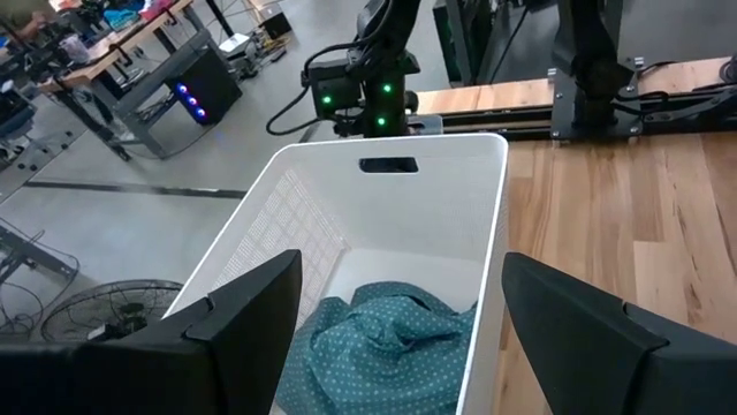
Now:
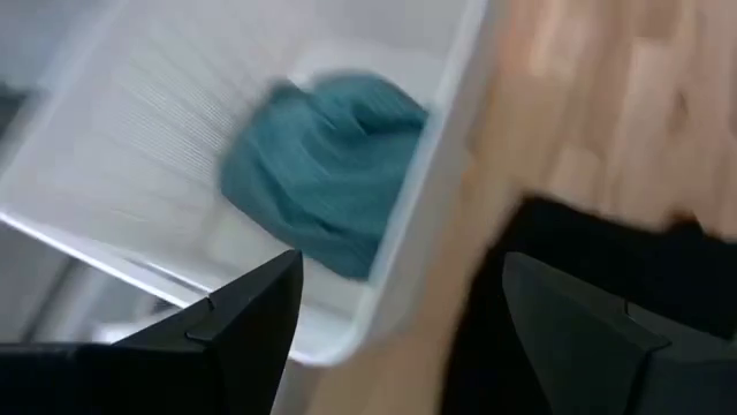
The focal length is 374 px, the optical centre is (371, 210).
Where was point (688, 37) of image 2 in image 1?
[677, 236]
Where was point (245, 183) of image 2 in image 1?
[299, 397]
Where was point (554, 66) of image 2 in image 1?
[565, 265]
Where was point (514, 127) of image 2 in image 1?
hidden
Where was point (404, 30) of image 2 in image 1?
[430, 243]
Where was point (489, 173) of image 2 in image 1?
[525, 372]
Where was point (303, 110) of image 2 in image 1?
[350, 328]
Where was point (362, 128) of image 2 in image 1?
[403, 344]
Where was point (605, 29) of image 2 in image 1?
[602, 231]
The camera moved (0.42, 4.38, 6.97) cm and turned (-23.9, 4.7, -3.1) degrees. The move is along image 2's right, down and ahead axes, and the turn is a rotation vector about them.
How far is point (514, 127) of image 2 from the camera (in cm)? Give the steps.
Same point in image 1: hidden, so can't triangulate
Depth ≈ 42.0 cm
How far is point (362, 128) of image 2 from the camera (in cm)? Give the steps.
Same point in image 1: (403, 344)
Lens distortion: small
Without the rotation = (403, 344) rotated by (23.9, -4.7, 3.1) degrees = (368, 183)
Parallax in y = 183 - 128 = 55 px
Pixels from centre = 183 - 210 = -27 px
Depth = (focal length * move down - pixels from centre * move ahead) / parallax = (374 * 4.38 - (-27) * 6.97) / 55 = (1638.12 - (-188.19)) / 55 = 1826.31 / 55 = 33.2 cm
